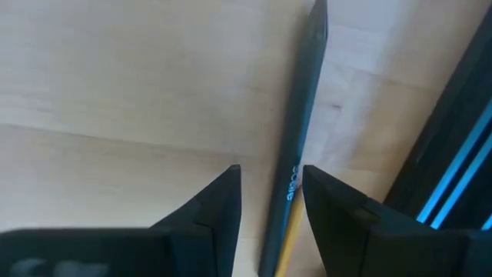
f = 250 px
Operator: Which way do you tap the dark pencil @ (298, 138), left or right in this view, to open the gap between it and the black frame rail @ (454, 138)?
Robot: left
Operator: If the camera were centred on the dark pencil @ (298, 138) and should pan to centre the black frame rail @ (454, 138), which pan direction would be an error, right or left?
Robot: left
